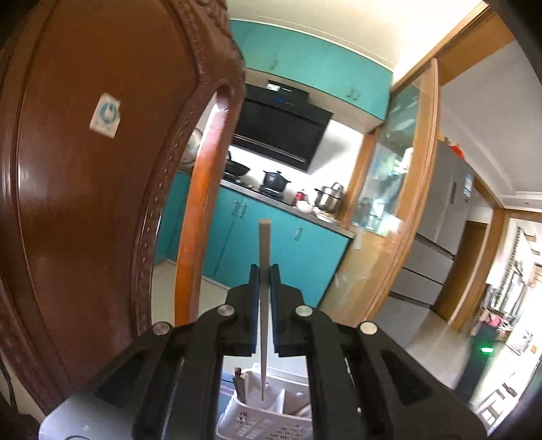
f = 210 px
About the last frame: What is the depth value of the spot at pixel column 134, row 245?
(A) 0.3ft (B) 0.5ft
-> B
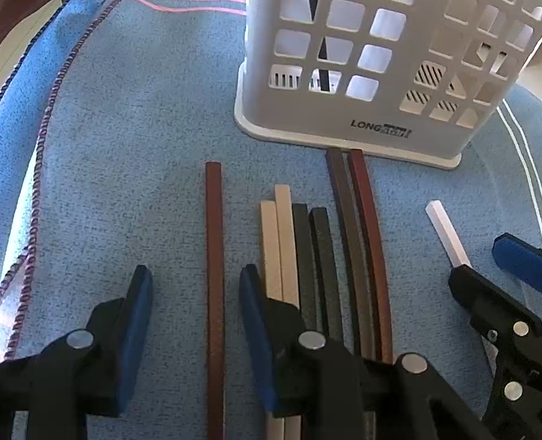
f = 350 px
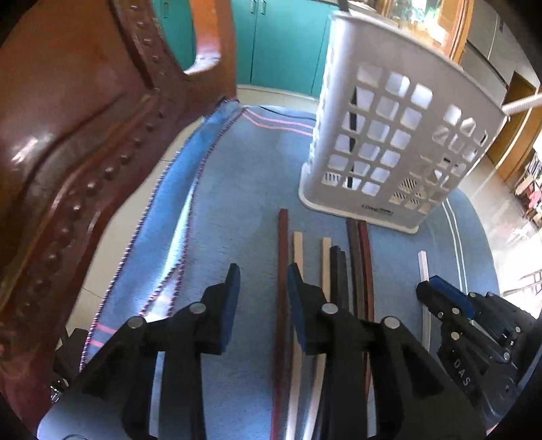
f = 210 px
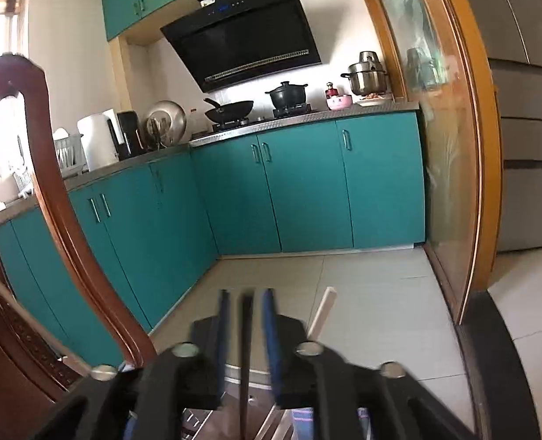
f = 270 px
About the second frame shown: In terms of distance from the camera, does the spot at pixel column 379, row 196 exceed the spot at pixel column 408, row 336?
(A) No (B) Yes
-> B
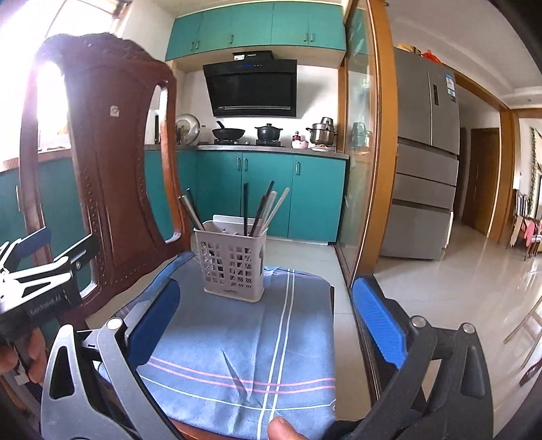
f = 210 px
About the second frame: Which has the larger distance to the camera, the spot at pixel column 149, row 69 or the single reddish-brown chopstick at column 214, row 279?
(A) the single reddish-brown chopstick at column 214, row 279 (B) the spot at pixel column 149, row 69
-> B
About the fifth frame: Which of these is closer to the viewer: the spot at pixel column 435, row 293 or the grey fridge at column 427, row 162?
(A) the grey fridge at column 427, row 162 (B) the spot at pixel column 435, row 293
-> B
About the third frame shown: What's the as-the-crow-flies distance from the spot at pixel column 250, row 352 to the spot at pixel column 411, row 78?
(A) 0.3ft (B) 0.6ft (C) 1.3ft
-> B
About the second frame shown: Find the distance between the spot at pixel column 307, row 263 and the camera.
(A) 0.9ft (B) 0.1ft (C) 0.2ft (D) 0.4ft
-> D
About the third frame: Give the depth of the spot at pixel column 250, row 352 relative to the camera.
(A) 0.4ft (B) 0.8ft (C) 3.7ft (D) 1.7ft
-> A
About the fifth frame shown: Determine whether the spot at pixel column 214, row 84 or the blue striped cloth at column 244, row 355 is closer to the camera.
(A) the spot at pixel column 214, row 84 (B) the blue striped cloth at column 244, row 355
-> B
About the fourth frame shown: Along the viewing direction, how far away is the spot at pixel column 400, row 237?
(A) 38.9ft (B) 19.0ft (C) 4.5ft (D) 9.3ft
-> C
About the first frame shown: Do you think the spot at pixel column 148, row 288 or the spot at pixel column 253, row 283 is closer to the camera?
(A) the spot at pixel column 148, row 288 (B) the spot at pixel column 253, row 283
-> B
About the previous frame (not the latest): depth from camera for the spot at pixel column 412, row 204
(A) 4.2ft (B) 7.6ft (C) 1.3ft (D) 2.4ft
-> A
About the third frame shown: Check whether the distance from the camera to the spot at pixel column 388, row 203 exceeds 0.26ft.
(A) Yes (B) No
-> A
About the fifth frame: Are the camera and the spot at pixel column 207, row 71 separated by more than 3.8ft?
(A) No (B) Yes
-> B
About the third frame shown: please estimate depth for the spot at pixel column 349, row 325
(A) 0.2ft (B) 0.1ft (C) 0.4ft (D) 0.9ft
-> A
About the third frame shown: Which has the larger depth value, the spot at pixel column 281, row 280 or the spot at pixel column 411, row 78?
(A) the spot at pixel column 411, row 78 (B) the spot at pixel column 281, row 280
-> B
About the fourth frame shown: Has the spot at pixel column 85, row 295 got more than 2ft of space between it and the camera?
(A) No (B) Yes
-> A
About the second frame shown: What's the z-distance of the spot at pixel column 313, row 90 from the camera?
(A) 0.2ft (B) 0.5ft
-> B
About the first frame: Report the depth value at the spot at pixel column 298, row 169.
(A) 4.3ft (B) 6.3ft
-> B
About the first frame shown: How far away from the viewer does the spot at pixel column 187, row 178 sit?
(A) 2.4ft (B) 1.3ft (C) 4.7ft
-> C
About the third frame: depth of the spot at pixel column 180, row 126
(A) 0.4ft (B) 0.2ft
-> A
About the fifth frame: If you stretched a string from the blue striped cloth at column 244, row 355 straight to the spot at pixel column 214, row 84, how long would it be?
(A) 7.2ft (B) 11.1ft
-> A
